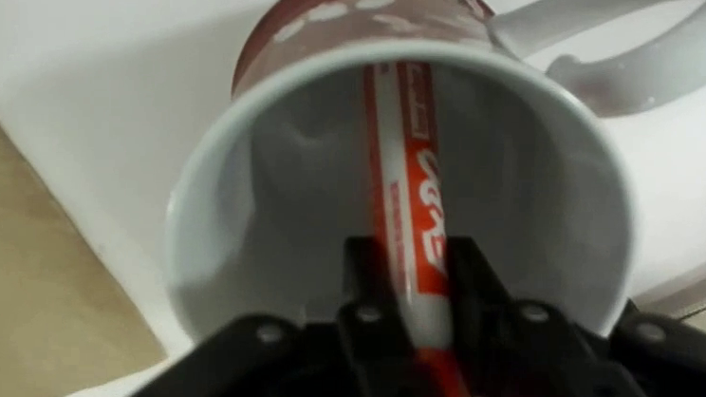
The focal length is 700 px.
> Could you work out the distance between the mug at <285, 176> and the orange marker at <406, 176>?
around 5.9 centimeters
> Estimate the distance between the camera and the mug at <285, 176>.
around 20.8 centimeters
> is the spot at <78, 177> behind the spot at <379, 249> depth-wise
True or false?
true
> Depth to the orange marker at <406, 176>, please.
around 15.8 centimeters
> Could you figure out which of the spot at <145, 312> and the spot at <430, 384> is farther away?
the spot at <145, 312>
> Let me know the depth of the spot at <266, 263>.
around 18.4 centimeters
